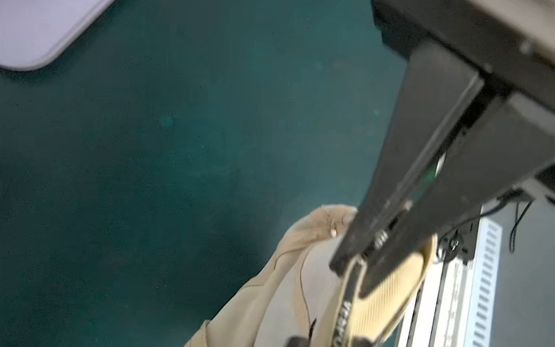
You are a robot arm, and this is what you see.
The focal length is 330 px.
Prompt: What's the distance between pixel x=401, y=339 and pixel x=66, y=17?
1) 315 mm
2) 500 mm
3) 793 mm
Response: 2)

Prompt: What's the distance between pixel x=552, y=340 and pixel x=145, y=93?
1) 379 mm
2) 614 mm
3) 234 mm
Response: 2)

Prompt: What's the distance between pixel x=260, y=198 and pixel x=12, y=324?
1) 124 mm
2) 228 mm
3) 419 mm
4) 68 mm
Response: 2)

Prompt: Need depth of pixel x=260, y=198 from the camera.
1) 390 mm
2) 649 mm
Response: 1)

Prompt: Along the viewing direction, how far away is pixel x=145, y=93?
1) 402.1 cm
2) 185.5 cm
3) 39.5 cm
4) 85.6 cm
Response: 3)

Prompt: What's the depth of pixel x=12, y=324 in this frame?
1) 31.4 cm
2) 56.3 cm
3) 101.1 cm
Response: 1)

